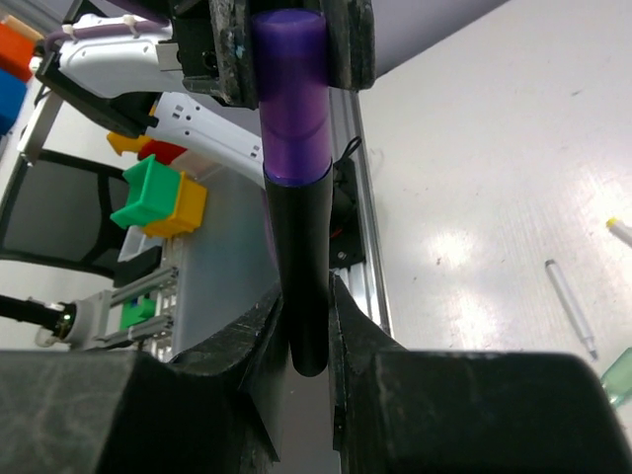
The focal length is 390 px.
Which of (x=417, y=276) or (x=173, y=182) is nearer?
(x=417, y=276)

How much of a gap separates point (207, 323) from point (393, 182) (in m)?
0.470

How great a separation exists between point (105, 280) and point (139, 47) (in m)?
1.493

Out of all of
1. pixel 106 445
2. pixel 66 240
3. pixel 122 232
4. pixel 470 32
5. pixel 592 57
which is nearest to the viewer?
pixel 106 445

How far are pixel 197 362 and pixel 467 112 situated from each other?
613mm

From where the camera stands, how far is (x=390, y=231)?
0.604 metres

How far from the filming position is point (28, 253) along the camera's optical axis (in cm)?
125.5

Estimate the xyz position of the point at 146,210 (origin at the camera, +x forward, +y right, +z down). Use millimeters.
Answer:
(836, -382, -53)

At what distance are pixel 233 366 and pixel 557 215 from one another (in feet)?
1.633

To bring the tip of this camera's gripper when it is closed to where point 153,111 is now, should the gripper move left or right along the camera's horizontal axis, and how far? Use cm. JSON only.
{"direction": "left", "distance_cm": 19.5}

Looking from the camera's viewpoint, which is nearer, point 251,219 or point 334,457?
point 334,457

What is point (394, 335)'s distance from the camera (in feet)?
0.289

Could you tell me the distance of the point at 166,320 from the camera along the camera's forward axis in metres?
0.860

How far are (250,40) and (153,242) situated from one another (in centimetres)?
125.3

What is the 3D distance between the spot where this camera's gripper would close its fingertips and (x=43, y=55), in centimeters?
40.5

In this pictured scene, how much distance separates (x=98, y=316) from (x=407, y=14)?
990 mm

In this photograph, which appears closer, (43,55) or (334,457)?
(43,55)

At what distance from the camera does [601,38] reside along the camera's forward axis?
0.506 metres

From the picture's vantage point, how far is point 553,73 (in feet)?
1.735

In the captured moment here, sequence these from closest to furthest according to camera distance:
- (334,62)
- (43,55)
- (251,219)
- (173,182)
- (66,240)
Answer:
(334,62)
(43,55)
(251,219)
(173,182)
(66,240)

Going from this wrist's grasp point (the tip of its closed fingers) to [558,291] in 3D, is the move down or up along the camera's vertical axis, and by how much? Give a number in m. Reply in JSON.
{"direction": "down", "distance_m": 0.046}

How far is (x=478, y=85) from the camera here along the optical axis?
59.7 centimetres

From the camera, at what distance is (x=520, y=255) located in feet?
1.558

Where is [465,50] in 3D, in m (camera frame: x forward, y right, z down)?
(0.634, 0.234, -0.304)

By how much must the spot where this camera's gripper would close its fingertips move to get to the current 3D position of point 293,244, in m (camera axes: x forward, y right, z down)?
(-0.048, -0.002, -0.016)

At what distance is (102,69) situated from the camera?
1.129ft

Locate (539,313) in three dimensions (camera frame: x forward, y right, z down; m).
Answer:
(0.442, 0.248, 0.090)
